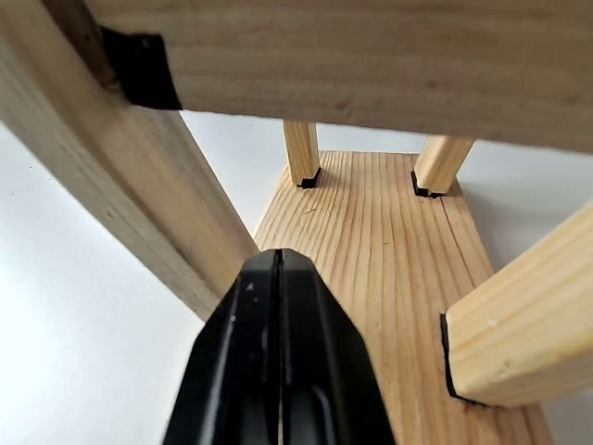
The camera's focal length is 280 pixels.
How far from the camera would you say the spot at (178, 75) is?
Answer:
6.2 cm
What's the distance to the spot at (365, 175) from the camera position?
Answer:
24.0 cm
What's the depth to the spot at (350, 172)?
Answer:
24.5 cm
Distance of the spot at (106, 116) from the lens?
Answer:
6.6 cm
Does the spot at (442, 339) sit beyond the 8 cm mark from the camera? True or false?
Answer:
true
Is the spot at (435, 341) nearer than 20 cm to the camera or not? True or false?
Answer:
true
